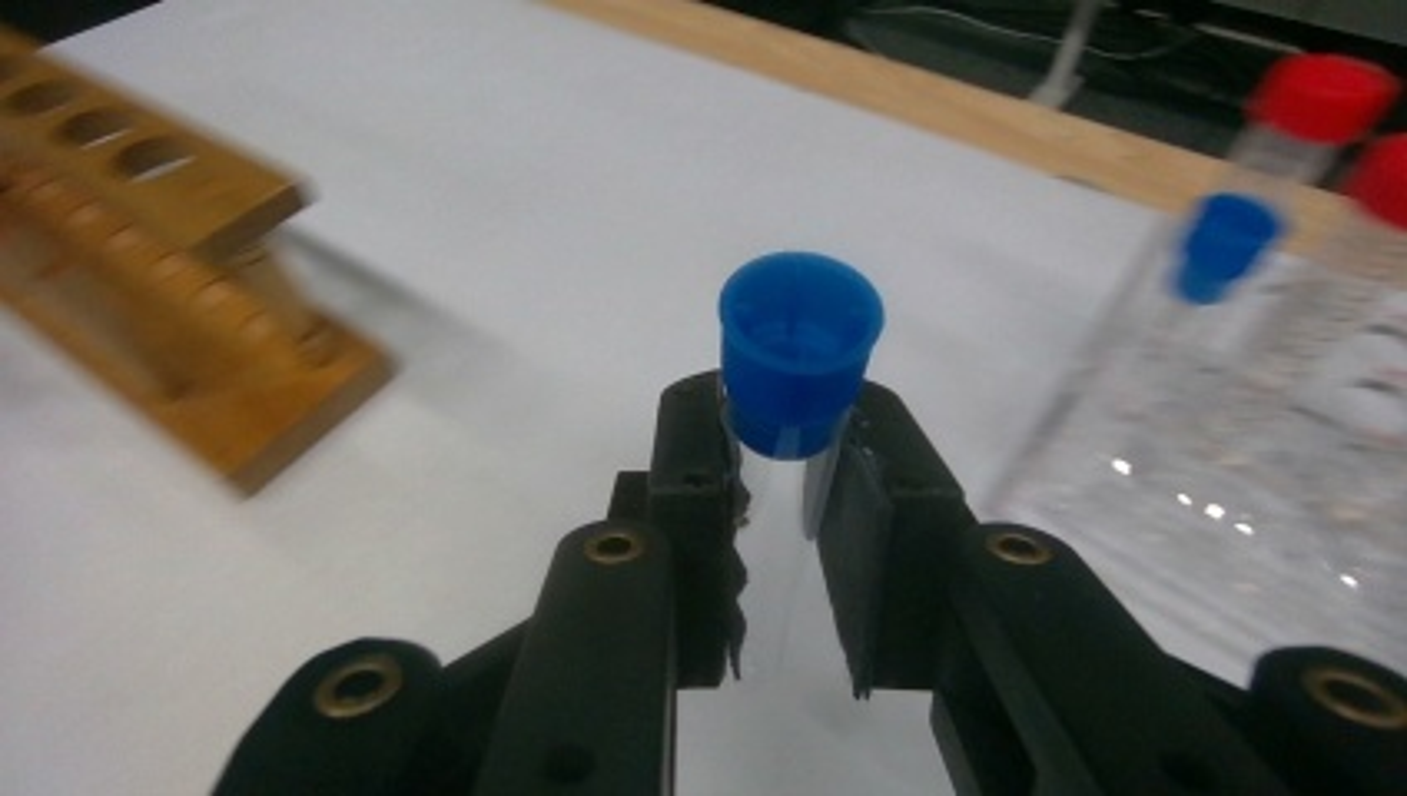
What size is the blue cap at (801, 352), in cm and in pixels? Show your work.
True span ≈ 2.2 cm
Opposite edges: (801, 253), (801, 456)
Span in pixels = 456 - 253 = 203 px
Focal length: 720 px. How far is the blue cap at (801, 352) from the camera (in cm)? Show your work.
Depth = focal length × true span / span in pixels = 720 × 2.2 / 203 = 7.8 cm
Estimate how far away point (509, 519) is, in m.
0.232
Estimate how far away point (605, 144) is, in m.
0.364
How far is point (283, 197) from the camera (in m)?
0.201
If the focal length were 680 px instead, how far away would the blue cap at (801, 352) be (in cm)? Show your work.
Depth = focal length × true span / span in pixels = 680 × 2.2 / 203 = 7.4 cm
